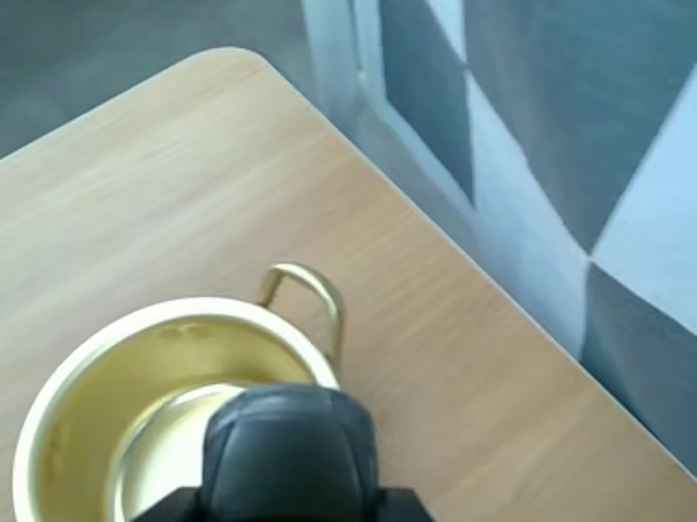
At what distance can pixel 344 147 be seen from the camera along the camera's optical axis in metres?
0.546

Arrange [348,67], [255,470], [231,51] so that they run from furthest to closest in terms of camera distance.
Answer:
[348,67] > [231,51] > [255,470]

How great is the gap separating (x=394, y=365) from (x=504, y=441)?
8.1 centimetres

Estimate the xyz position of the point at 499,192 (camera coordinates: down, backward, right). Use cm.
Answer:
(-4.6, -49.2, 10.2)

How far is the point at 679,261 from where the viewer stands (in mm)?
337

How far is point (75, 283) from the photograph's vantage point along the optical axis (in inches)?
19.92

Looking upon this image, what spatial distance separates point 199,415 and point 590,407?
0.756 ft

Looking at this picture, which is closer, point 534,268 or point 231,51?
point 534,268

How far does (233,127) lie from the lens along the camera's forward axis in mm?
575

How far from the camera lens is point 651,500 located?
373 mm

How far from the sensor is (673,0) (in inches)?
11.49

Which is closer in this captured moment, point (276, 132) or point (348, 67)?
point (276, 132)

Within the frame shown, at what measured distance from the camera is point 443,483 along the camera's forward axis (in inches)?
15.46

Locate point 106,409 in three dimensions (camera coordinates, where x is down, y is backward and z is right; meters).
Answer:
(0.084, -0.402, -0.135)

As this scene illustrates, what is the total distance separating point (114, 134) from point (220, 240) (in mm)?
150

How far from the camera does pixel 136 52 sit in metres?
1.674

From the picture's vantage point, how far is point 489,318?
1.474 ft

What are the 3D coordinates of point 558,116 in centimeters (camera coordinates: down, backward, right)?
(-7.4, -37.2, 10.8)

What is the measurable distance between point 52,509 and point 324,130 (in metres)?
0.327

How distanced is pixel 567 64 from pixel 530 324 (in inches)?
6.38

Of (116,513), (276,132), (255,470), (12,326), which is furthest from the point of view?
(276,132)

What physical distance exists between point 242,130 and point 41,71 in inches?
51.01
